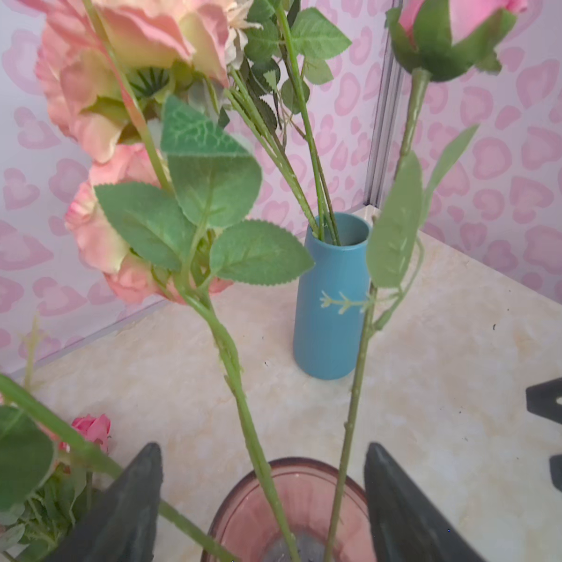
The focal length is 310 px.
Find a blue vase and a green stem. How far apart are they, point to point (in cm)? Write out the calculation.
Blue vase: at (326, 332), depth ≈ 39.3 cm
Green stem: at (323, 200), depth ≈ 34.6 cm
Gap in the image plane ≈ 14.4 cm
Depth gap = 39.3 - 34.6 = 4.7 cm
Straight-line distance = sqrt(gap in the image plane^2 + depth gap^2) = sqrt(14.4^2 + 4.7^2) = 15.1 cm
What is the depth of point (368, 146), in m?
0.744
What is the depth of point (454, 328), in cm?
50.5
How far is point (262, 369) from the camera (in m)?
0.481
